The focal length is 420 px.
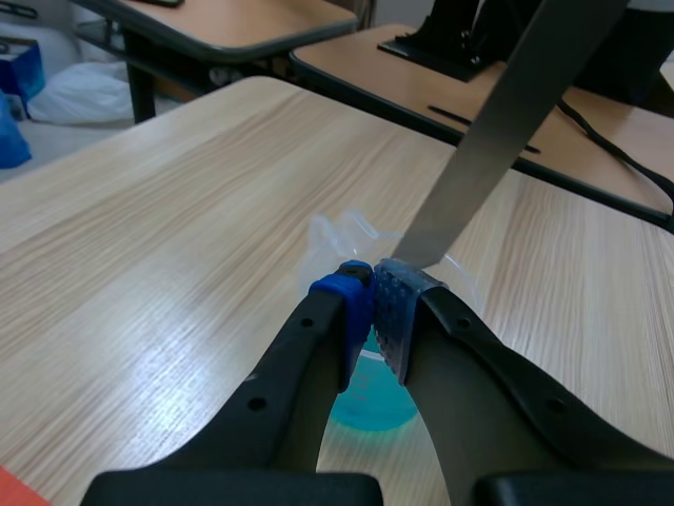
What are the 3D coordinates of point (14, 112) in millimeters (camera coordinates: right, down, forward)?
(-1402, -645, 1759)

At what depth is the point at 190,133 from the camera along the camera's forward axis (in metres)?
0.451

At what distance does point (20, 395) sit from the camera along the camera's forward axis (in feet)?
0.754

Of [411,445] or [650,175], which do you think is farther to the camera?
[650,175]

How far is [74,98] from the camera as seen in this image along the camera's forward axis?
1796 mm

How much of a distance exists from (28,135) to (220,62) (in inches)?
58.03

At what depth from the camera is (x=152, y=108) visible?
1179mm

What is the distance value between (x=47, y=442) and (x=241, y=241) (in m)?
0.186

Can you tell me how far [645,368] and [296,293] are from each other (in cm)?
28.3

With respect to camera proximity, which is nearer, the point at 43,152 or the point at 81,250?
the point at 81,250

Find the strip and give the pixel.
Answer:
(506, 125)

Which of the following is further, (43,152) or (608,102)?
(43,152)

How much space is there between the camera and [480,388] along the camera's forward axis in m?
0.072

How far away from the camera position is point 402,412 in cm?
23.5

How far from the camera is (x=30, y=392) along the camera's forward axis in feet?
0.760

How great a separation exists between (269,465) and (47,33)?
2.422m

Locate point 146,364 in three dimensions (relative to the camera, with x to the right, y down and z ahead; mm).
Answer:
(-121, 63, 256)

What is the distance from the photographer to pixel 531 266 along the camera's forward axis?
39.2 centimetres

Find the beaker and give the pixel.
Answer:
(337,227)
